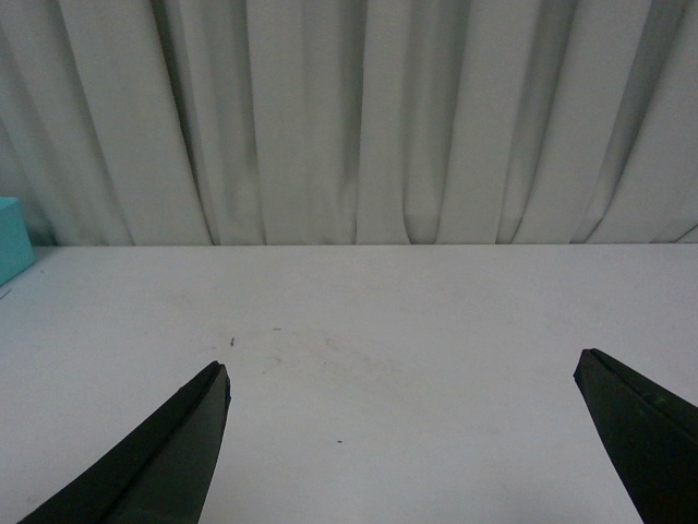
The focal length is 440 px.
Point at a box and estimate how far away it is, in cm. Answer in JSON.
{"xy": [14, 238], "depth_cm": 58.8}
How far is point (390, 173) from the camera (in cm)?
59.0
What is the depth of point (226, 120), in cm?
56.6
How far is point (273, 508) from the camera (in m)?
0.33
